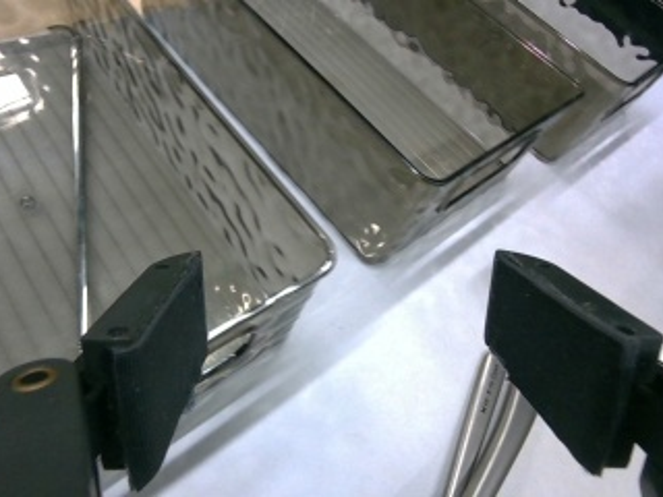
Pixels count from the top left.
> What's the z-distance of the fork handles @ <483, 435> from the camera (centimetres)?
22.0 cm.
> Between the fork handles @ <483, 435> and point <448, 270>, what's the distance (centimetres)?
9.3 cm.
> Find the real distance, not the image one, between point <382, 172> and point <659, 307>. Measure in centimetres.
22.5 cm.
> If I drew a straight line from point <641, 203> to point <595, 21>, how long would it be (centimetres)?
17.9 cm.
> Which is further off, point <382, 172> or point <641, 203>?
Point <641, 203>.
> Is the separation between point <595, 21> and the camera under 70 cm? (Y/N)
Y.
